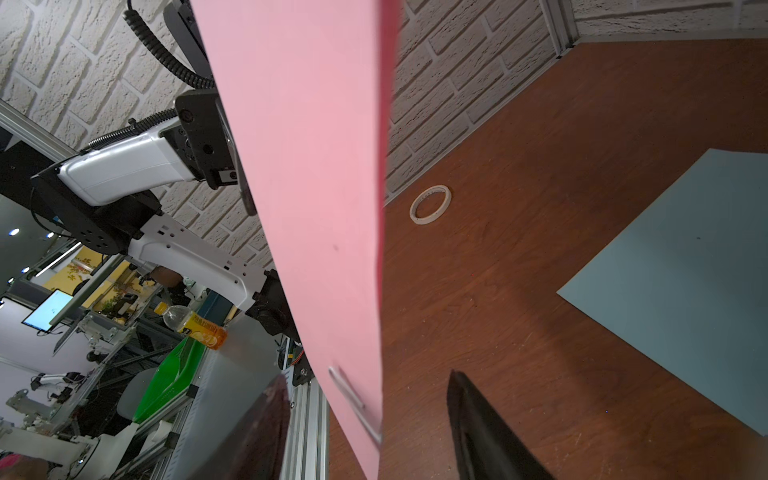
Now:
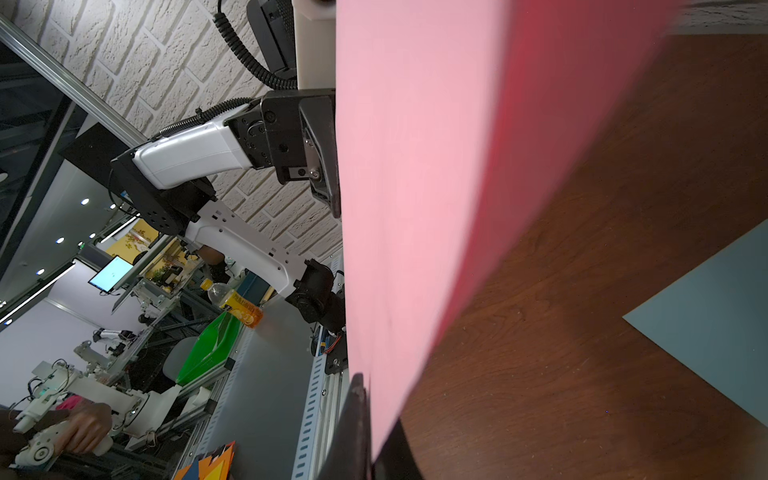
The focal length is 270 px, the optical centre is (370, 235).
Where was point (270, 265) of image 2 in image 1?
[226, 278]
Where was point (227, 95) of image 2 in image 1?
[170, 106]
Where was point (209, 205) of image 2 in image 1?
[153, 220]
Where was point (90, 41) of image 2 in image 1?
[5, 52]
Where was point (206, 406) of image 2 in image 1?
[167, 441]
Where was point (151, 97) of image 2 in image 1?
[84, 110]
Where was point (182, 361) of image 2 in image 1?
[139, 397]
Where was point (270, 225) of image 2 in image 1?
[229, 239]
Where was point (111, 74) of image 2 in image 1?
[34, 87]
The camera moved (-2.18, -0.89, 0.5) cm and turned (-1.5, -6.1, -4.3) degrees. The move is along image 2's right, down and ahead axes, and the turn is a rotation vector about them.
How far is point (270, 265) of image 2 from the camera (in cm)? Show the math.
Same point in image 1: (226, 278)
Lens distortion: small
Without the rotation = (226, 278) rotated by (1.5, 6.1, 4.3) degrees = (259, 260)
Disparity in x = 259 - 270 = -11 px
Pixels from centre = 259 - 370 = -111 px
Depth = (focal length * move right - pixels from centre * move ahead) / disparity = (270 * (-2.18) - (-111) * 0.5) / (-11) = (-588.6 - (-55.5)) / (-11) = -533.1 / (-11) = 48.5 cm
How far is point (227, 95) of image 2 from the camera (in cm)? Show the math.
Same point in image 1: (170, 106)
Lens distortion: small, but non-square pixels can throw off triangulation
Depth by eye ~ 62.6 cm
